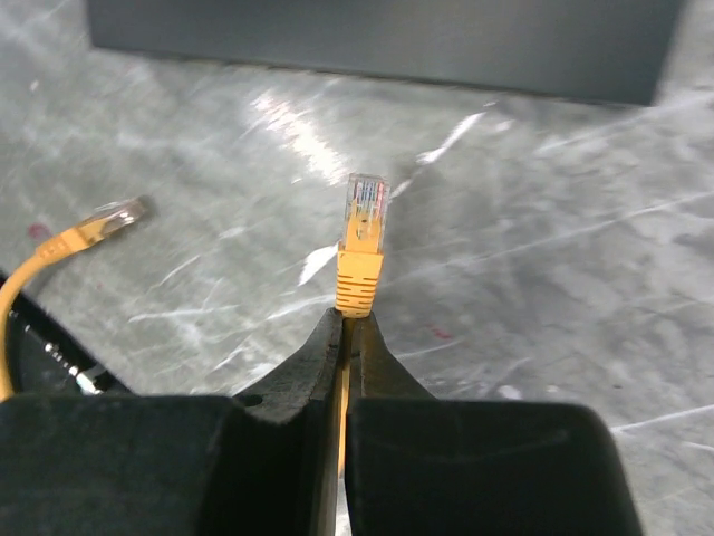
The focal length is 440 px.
The depth of the spot at (322, 294) is 168 millimetres.
The depth of the spot at (698, 60) is 122 millimetres.
Between the spot at (540, 275) and the spot at (404, 46), the one closer to the camera is the spot at (404, 46).
The estimated depth of the spot at (627, 170) from the camera is 134 millimetres.
